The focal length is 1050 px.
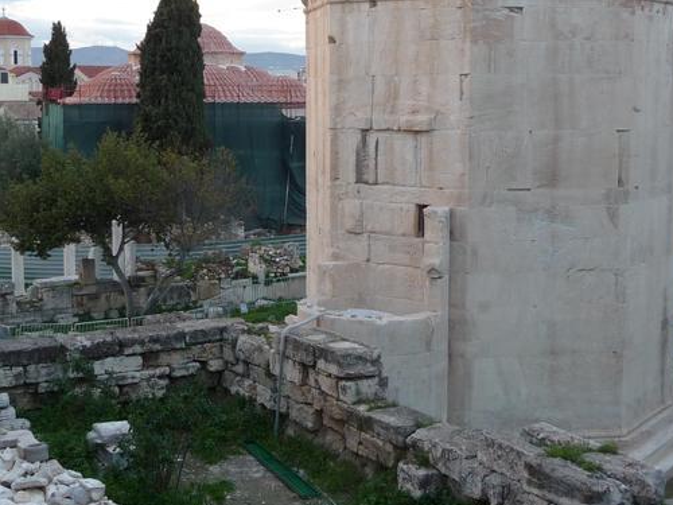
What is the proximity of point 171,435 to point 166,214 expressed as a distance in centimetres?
1466

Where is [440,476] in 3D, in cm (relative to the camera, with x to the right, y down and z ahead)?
(75, 161, 772)

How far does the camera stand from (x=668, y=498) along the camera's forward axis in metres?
10.6

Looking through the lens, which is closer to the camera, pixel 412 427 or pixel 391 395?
pixel 412 427

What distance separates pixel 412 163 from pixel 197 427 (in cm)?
339

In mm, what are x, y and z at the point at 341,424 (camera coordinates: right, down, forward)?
(33, 1499, 9210)

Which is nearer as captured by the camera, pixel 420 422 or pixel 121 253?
pixel 420 422

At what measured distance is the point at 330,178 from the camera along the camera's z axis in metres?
11.1

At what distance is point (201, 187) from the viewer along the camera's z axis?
23251 mm

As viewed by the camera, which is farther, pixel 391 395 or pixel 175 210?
pixel 175 210

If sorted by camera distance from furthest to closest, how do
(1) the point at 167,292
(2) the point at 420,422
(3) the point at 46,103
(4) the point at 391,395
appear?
(3) the point at 46,103
(1) the point at 167,292
(4) the point at 391,395
(2) the point at 420,422

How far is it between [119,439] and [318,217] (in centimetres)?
392

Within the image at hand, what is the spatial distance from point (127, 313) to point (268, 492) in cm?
1294

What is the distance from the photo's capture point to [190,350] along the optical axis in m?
10.8

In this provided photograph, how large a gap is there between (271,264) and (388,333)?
1630cm

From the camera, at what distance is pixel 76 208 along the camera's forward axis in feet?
70.1

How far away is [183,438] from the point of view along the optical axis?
8470 millimetres

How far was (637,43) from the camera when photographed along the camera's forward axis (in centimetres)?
1051

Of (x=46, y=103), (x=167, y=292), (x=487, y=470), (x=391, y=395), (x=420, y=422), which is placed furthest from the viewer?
(x=46, y=103)

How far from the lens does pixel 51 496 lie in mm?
7201

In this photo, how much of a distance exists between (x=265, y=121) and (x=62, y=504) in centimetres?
3174

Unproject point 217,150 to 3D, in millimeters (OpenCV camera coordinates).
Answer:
(-3251, -2786, 28249)

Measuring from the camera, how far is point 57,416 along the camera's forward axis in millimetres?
9590
